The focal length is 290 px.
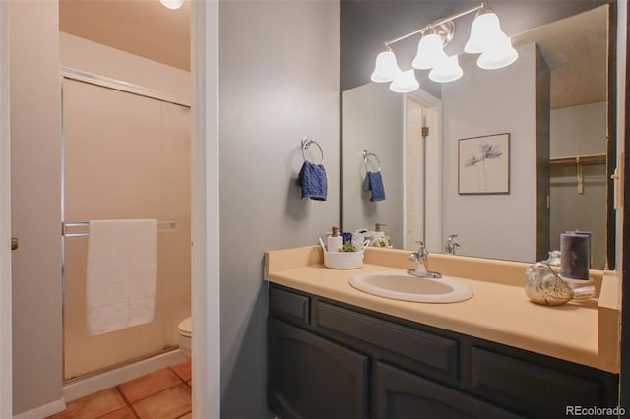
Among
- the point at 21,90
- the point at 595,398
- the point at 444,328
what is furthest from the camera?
the point at 21,90

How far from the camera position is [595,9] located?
3.50 ft

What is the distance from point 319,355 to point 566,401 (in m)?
0.79

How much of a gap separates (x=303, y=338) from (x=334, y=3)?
1903 millimetres

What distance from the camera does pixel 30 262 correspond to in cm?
151

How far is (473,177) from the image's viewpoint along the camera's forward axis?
1376 millimetres

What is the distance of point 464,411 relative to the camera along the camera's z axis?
0.82 meters

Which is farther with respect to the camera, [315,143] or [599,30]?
[315,143]

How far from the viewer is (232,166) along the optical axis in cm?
129

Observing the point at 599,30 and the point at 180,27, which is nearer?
the point at 599,30

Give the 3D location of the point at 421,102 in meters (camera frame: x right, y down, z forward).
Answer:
(0.56, -0.56, 1.55)

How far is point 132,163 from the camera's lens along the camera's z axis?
216 centimetres

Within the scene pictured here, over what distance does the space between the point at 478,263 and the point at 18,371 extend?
7.56 feet

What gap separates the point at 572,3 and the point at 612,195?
28.8 inches

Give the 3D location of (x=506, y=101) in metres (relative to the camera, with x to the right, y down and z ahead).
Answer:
(0.83, -0.47, 1.27)

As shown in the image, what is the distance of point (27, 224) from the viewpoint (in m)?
1.50

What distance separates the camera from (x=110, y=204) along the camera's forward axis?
6.76 ft

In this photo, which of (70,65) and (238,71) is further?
(70,65)

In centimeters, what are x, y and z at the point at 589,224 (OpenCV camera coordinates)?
(101, 6, 108)

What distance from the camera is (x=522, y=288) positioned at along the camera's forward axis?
45.6 inches

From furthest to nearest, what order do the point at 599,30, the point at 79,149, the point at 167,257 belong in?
the point at 167,257
the point at 79,149
the point at 599,30

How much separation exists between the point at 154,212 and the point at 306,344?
1656 millimetres

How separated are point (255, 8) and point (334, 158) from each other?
843 mm
